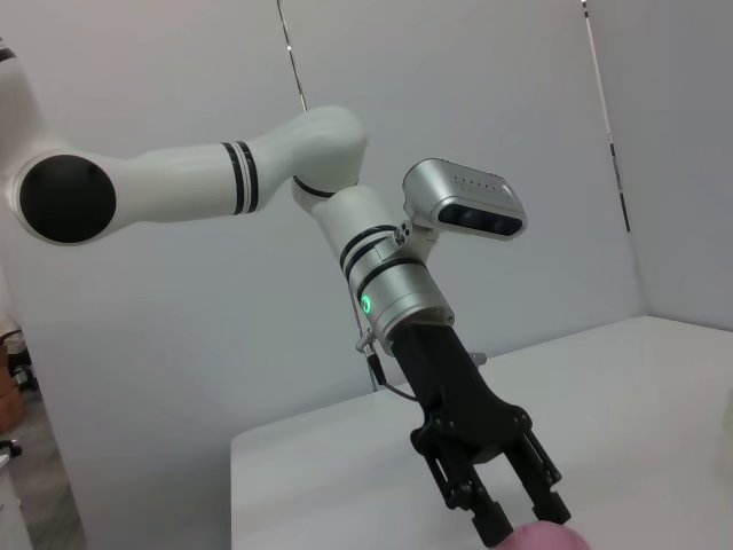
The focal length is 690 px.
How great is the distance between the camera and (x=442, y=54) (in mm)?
924

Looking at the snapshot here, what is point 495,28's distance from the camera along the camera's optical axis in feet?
3.065

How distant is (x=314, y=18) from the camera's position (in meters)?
0.888

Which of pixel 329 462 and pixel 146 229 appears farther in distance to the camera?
pixel 146 229

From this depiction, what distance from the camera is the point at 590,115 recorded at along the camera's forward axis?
38.28 inches

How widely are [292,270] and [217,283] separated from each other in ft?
0.323

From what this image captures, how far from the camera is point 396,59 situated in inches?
35.91

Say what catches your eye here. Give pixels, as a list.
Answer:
- peach (537, 536)

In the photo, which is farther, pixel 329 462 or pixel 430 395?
pixel 329 462

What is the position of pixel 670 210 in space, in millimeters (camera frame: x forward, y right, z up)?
(895, 379, 85)

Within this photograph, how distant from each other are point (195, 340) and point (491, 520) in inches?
22.73

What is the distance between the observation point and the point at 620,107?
37.02 inches

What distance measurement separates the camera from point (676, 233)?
89.7cm

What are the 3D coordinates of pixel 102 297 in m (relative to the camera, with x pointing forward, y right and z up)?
(0.871, -0.339, -0.026)

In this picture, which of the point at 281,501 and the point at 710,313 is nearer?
the point at 281,501

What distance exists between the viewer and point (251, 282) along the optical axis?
908 mm

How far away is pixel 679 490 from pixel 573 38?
0.665m

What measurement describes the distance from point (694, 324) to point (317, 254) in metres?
0.497
